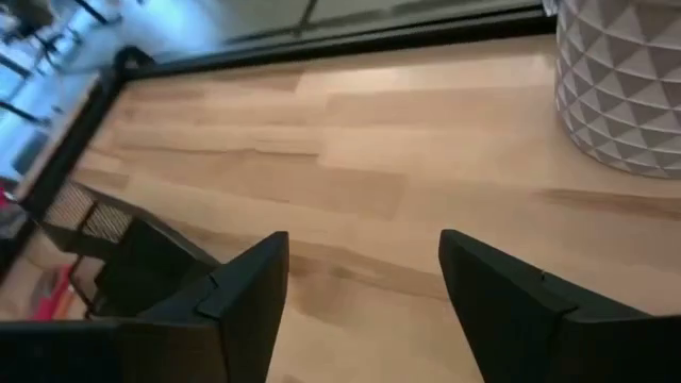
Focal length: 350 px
From the camera, how far is the point at (x=509, y=325), in cm? Answer in a sentence.
The point at (x=509, y=325) lies at roughly 7.3 centimeters from the camera.

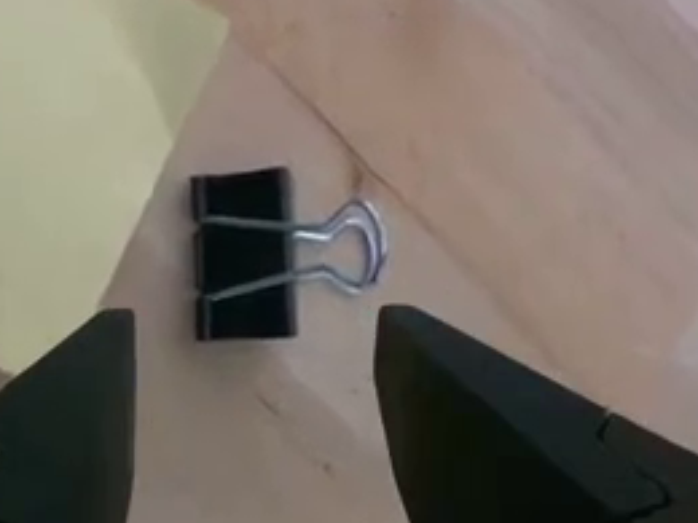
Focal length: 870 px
From the camera, how far is the point at (x=46, y=371), in cm? Answer in a sentence.
The point at (x=46, y=371) lies at roughly 8.2 centimeters from the camera.

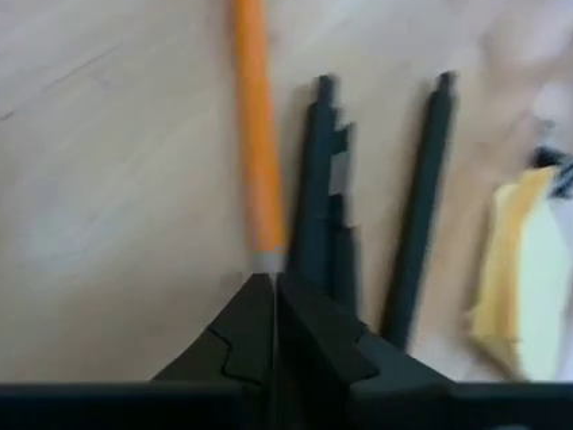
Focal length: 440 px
From the camera, how far is the point at (x=445, y=108), in cm? Answer in a sentence.
The point at (x=445, y=108) lies at roughly 16.5 centimeters from the camera.

